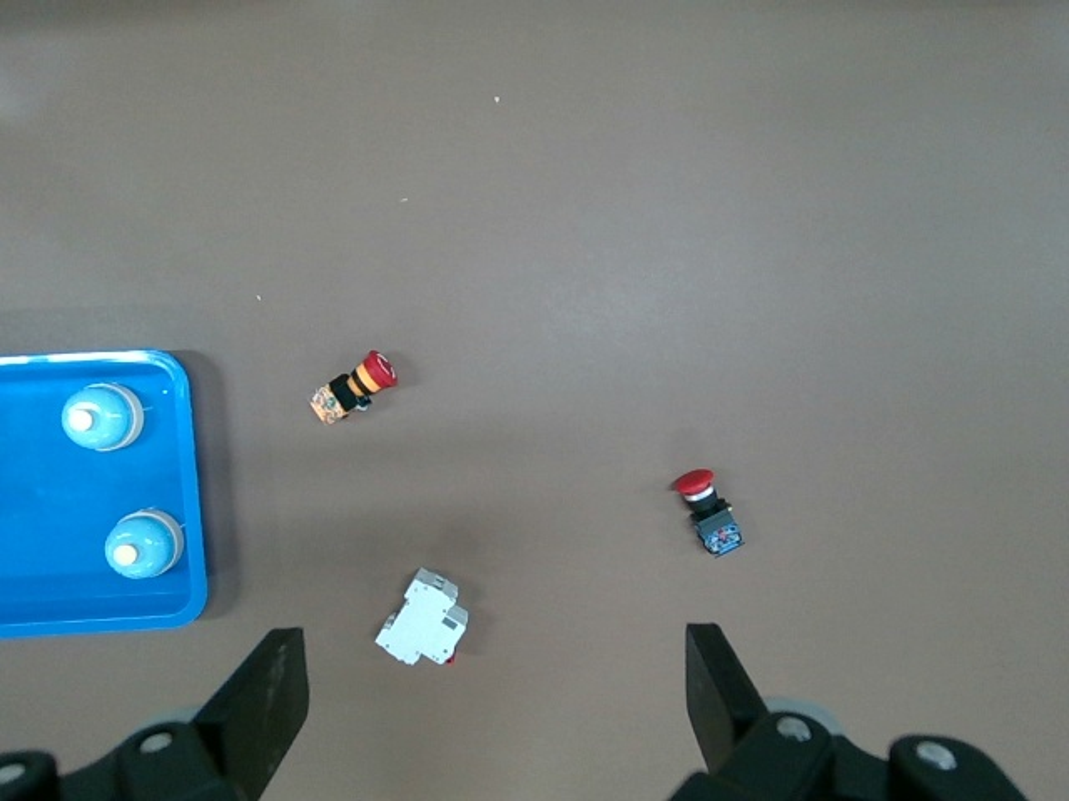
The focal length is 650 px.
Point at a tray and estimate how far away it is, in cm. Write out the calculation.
Pixel: (64, 493)
Opposite edges: (92, 354), (104, 631)
Size in pixels = sqrt((104 - 92)^2 + (631 - 354)^2) = 277 px
Physical size: about 26.2 cm
Depth = focal length * physical size / size in pixels = 650 * 26.2 / 277 = 61.5 cm
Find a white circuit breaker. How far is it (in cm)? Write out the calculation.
Pixel: (428, 626)
Opposite edges: (404, 661), (453, 584)
Size in pixels = sqrt((453 - 404)^2 + (661 - 584)^2) = 91 px
Physical size: about 8.4 cm
Depth = focal length * physical size / size in pixels = 650 * 8.4 / 91 = 60.0 cm
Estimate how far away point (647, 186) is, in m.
0.611
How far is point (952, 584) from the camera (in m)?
0.644
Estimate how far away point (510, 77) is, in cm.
60.2
